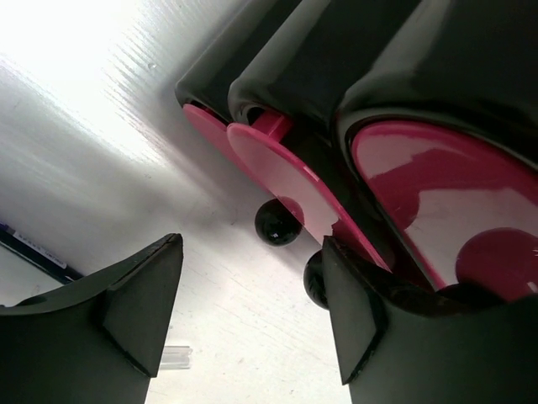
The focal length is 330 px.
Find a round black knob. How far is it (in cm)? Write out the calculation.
Location: (279, 227)
Edge pixels: (259, 209), (291, 241)
Span in pixels = √((291 − 259)² + (241 − 209)²) = 45 px
Actual span ≈ 2.8 cm
Depth = focal length × actual span ÷ span in pixels = 330 × 2.8 ÷ 45 = 20.5 cm
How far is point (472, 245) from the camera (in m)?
0.085
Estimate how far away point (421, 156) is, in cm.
7.2
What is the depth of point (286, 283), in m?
0.280
